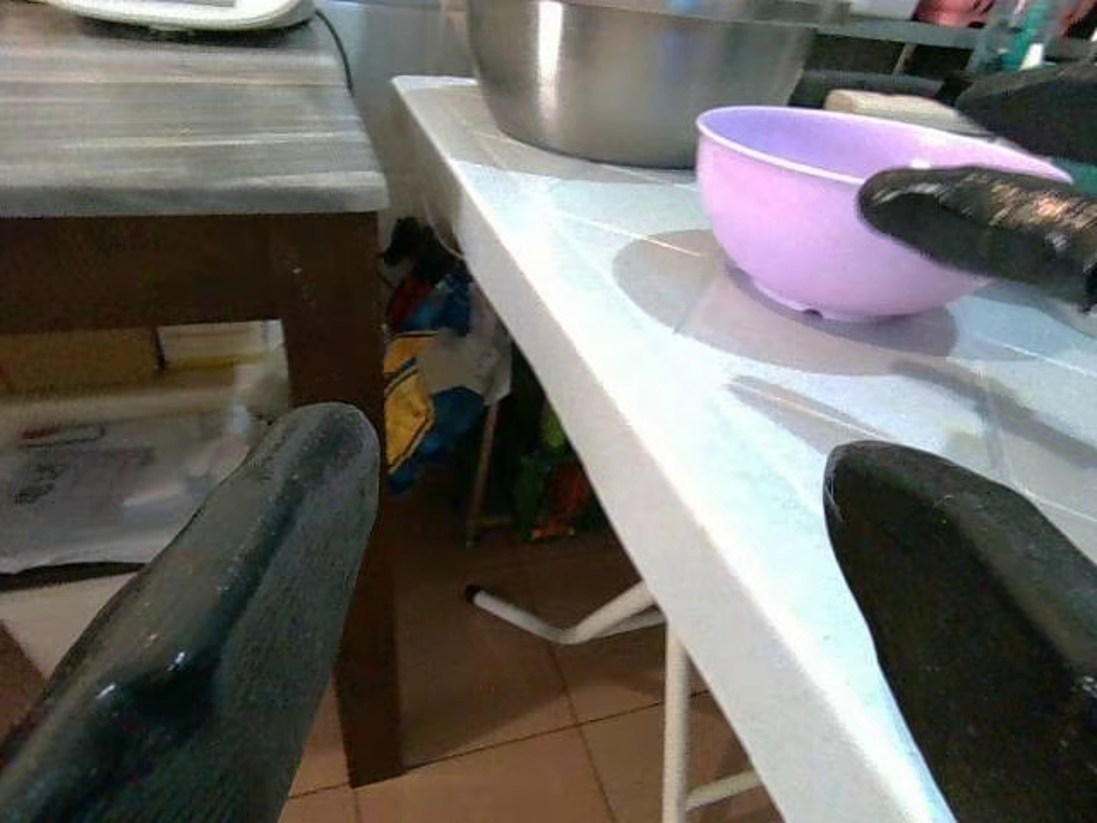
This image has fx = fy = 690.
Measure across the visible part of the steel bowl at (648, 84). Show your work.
Real span ≈ 21.1 cm
Opposite edges: (480, 84), (796, 84)
Apparent span = 796 − 480 = 316 px
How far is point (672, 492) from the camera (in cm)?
19.3
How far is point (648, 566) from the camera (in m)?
0.205
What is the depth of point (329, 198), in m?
0.367
